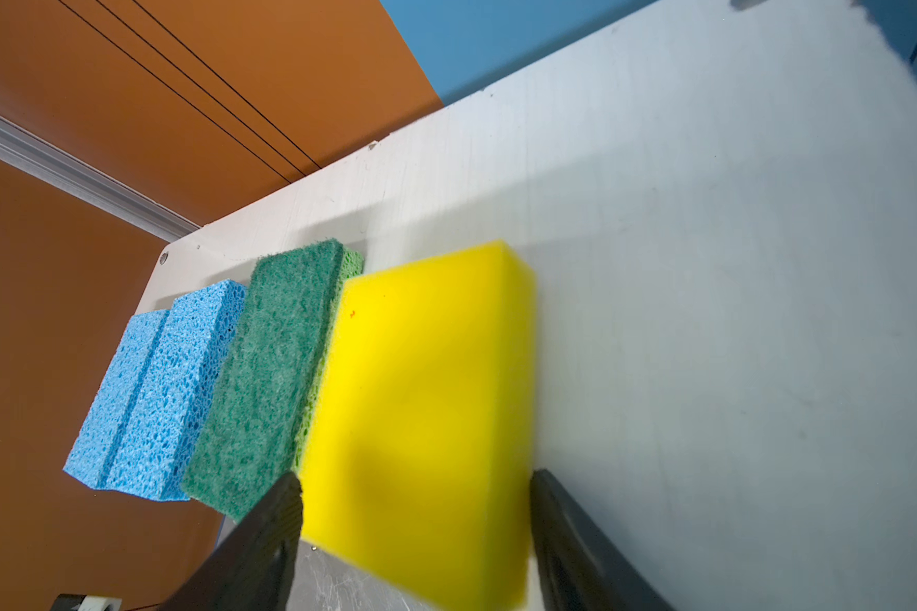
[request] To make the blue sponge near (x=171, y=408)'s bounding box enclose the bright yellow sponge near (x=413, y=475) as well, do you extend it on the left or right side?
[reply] right
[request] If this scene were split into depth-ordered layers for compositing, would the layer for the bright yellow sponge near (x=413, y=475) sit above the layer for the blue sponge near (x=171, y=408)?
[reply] yes
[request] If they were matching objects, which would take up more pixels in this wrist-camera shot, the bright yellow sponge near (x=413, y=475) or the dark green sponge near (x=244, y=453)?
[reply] the bright yellow sponge
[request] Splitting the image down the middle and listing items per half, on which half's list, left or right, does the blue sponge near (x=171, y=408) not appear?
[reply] right
